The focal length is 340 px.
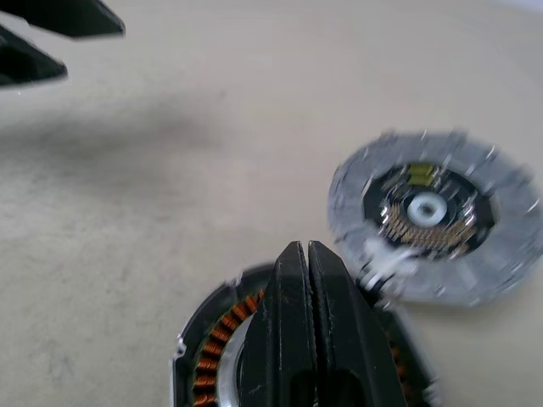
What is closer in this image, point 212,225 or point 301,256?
point 301,256

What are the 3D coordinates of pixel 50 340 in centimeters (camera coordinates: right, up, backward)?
(-9.5, -6.0, -14.5)

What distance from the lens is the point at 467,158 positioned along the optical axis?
157 mm

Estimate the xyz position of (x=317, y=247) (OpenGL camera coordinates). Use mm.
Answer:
(14, -12, -94)

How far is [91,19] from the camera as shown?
197 millimetres

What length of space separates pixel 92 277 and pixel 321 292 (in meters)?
0.135

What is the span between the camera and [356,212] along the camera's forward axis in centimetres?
15.4

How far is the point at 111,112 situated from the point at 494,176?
10.29 inches

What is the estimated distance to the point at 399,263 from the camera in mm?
137

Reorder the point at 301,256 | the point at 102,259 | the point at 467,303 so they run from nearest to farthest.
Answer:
1. the point at 301,256
2. the point at 467,303
3. the point at 102,259

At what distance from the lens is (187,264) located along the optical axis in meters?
0.166

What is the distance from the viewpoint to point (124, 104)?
273mm

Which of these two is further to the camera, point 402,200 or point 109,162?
point 109,162

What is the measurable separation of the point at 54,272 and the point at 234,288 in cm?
10.1

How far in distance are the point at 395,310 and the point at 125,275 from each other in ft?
0.407

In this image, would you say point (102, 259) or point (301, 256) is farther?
point (102, 259)

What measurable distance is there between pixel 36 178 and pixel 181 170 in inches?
3.75

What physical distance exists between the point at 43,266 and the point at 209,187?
9.5cm

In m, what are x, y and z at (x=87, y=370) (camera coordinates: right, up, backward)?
(-0.074, -0.069, -0.137)

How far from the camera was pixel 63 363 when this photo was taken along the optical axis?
13.9cm

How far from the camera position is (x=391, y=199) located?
6.13 inches

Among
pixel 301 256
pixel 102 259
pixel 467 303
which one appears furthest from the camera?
pixel 102 259

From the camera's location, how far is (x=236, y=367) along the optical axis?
11.4 cm
